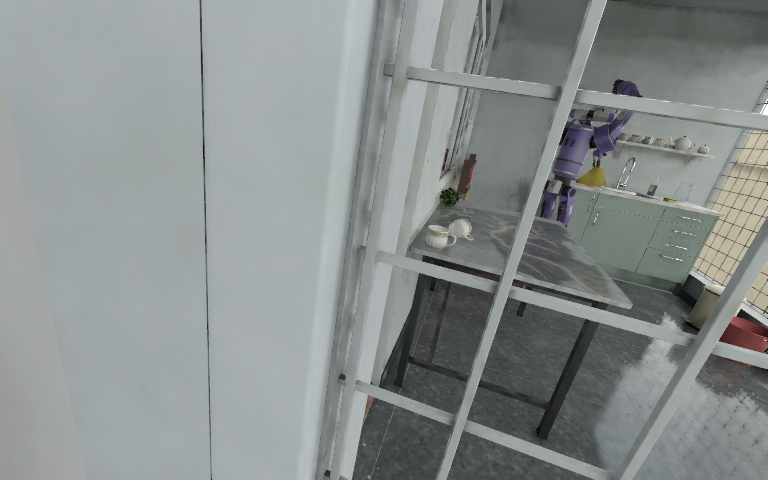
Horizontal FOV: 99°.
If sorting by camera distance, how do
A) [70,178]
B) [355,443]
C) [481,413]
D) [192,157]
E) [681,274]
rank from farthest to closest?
[681,274]
[481,413]
[355,443]
[70,178]
[192,157]

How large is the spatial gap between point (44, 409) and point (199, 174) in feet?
1.416

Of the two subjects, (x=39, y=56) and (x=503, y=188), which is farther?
(x=503, y=188)

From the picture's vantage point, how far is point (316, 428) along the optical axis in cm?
32.3

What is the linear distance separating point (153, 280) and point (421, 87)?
1.125ft

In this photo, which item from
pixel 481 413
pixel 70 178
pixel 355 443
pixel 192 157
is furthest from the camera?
pixel 481 413

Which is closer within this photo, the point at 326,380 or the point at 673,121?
the point at 326,380

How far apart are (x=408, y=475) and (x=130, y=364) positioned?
121.2 cm

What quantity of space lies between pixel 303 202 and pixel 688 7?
15.638 feet

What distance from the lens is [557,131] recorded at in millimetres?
204

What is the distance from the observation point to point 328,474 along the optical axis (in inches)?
14.68

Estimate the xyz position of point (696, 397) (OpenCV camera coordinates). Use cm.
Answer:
(183.2, 92.3, 192.9)

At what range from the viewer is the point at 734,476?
1.457 meters

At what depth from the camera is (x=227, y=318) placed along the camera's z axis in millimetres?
278

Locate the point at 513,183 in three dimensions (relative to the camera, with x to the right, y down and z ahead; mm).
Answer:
(1608, -702, 4086)

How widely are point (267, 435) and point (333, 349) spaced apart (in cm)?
10.3

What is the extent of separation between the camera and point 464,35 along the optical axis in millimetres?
1375

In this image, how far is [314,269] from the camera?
238 millimetres

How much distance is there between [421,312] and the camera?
2.306 meters

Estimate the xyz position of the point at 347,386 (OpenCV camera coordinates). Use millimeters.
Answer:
(-36, 143, 321)

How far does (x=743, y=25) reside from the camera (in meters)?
3.112

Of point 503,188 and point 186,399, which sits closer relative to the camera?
point 186,399

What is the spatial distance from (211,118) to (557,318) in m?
2.833
